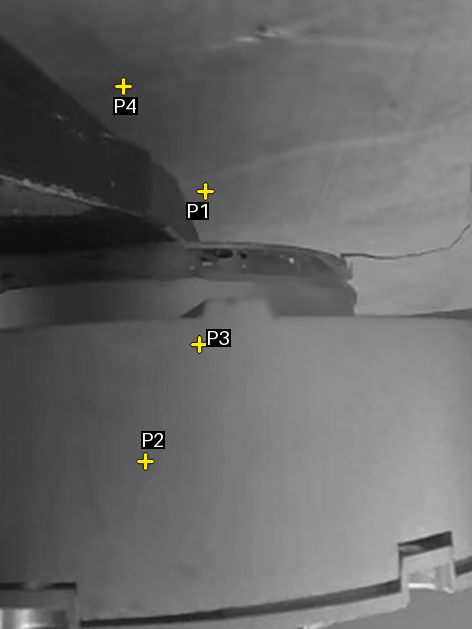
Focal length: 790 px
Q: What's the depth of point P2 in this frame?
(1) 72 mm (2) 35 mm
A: (1)
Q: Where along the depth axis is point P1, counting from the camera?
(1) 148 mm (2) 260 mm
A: (1)
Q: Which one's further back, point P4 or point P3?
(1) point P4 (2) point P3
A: (1)
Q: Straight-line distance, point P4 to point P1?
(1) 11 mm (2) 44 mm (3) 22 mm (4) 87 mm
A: (2)
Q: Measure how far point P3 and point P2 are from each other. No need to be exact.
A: 12 mm
